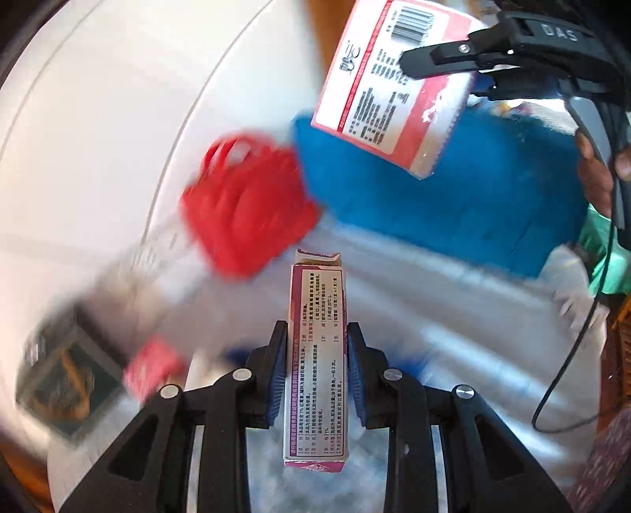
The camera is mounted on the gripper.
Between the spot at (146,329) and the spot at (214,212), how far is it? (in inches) 13 in.
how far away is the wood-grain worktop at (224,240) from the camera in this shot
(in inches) Not visible.
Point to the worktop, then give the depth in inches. (454,316), 14 in
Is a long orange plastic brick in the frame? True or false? False.
